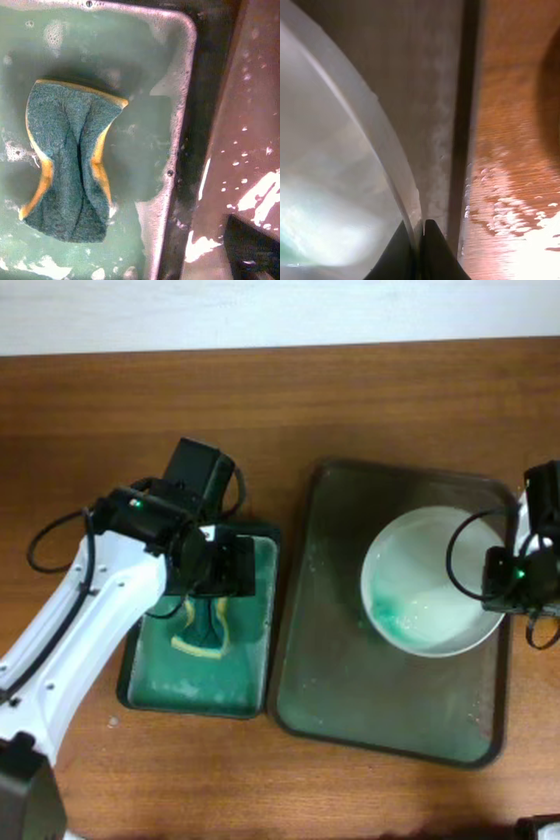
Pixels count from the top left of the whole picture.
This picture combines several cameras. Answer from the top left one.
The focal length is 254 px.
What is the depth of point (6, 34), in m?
0.18
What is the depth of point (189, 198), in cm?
22.5
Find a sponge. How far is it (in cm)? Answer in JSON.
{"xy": [69, 159], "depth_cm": 18.4}
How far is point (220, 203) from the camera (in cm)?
23.5
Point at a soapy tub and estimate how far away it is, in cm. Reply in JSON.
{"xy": [192, 46], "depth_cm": 19.7}
